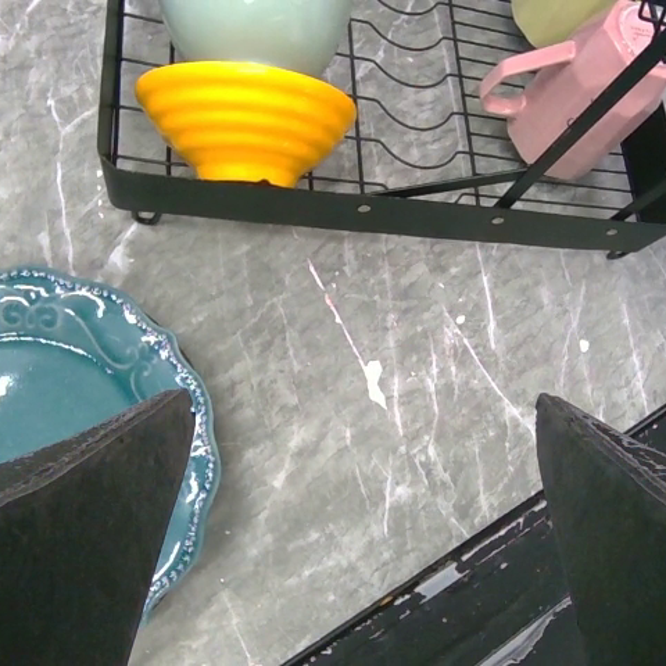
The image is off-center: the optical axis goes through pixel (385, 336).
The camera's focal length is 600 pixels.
What is the camera-relative position of the pink mug, in cm, with the axes x right, y up, z forward?
Answer:
(12.8, 18.2, 40.0)
Express the location of the pink handle relative to the camera as a 3D vector in cm, with the axes being x right, y up, z forward.
Answer:
(8.5, 17.5, 44.9)
